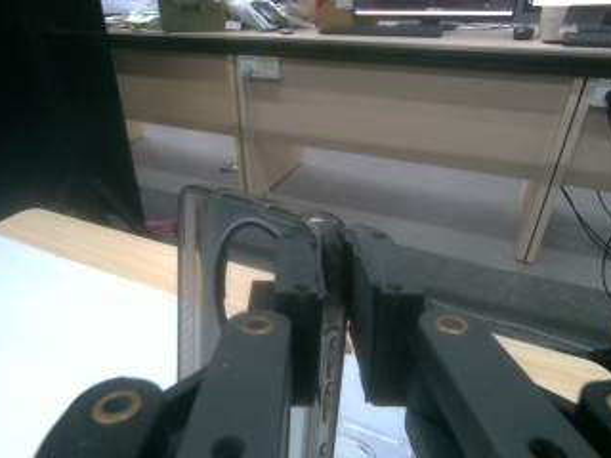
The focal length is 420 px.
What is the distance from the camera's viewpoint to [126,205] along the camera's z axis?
1548 mm

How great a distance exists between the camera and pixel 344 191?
2.078 metres

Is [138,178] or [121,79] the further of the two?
[138,178]

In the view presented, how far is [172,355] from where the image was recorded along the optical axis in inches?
14.65

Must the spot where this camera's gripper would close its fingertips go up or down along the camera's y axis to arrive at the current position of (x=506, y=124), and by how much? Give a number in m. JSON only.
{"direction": "up", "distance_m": 0.350}

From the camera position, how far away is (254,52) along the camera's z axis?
4.934 feet

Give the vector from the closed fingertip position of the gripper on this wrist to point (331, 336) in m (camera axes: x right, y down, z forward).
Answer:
(0.001, 0.019, -0.013)

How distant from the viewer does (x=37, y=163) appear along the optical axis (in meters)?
1.406

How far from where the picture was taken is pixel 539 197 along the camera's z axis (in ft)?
4.769

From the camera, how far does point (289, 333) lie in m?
0.070

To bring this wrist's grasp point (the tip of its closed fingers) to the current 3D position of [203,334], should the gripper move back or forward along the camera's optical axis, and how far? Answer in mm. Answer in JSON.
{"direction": "forward", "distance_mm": 36}

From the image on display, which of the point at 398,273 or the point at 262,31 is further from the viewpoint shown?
the point at 262,31

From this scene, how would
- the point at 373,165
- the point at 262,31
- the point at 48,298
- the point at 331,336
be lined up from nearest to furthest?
the point at 331,336 → the point at 48,298 → the point at 262,31 → the point at 373,165

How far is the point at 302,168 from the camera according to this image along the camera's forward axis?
2.294m

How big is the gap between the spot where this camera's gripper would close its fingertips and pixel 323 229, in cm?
0.7

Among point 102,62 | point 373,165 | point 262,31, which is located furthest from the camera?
point 373,165

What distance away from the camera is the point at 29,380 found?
0.348 m

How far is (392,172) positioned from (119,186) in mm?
1386

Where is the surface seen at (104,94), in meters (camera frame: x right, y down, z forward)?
(-0.653, -0.436, 1.320)

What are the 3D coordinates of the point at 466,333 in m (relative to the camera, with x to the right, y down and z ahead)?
(0.026, 0.017, 0.068)

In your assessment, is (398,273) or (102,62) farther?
(102,62)

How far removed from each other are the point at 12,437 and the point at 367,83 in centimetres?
144.2

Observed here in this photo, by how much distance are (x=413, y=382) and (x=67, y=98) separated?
1.591 meters

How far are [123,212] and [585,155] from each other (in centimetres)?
158.3

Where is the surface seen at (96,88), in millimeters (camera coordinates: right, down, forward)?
(-677, -454, 1317)

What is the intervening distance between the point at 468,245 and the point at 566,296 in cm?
38.2

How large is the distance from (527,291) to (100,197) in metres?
1.585
